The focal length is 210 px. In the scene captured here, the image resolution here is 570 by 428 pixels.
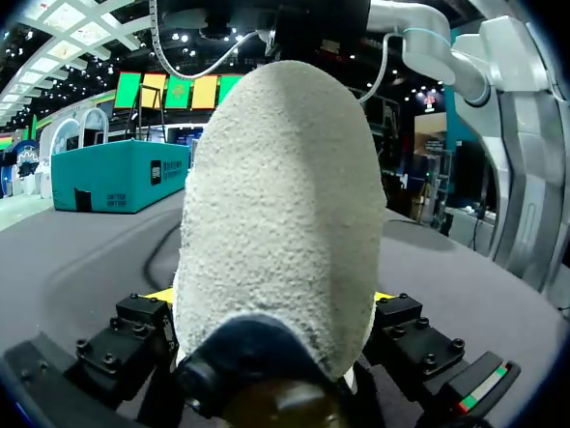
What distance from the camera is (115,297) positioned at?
0.110 metres

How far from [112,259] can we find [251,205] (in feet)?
0.700

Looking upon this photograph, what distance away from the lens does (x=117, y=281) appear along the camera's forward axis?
128 mm

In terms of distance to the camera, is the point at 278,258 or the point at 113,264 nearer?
the point at 278,258

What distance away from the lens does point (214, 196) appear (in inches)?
2.03

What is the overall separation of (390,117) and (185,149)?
9.279ft

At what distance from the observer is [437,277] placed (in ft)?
0.590

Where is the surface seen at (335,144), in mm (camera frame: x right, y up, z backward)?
(14, 20, -54)

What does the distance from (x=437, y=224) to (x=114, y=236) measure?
8.618 feet

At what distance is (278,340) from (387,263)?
0.215 m

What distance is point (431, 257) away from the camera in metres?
0.234

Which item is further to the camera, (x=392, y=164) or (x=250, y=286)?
(x=392, y=164)

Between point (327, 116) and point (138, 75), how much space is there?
6.699 metres

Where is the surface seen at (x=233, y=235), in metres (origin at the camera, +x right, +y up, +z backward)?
(-0.013, -0.005, -0.050)

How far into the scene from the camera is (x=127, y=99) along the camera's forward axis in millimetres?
3571

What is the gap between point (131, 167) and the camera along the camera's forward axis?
0.946 ft

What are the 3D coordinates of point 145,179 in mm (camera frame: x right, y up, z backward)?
(-285, 72, -344)

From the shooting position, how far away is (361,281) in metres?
0.054

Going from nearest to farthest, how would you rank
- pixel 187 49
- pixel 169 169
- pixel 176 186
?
pixel 169 169, pixel 176 186, pixel 187 49

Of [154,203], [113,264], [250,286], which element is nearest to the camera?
[250,286]

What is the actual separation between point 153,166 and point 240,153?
0.433m

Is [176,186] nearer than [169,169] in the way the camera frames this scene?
No

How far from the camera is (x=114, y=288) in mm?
119
